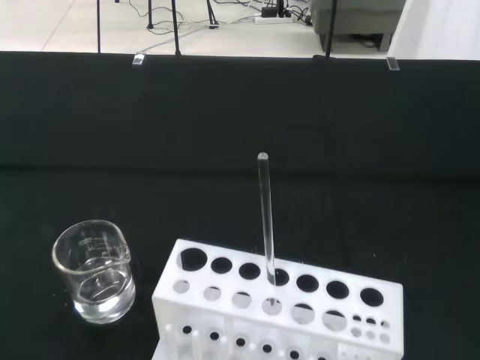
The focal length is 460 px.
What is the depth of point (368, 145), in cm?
72.0
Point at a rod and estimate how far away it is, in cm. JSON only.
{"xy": [265, 217], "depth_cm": 37.1}
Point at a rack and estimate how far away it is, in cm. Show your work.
Pixel: (278, 308)
Endpoints: (152, 299), (402, 299)
Span in the image = 402 − 152 = 250 px
Actual span ≈ 23.0 cm
Depth = focal length × actual span / span in the image = 460 × 23.0 / 250 = 42.3 cm
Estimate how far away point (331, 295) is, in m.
0.44
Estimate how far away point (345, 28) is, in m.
2.23
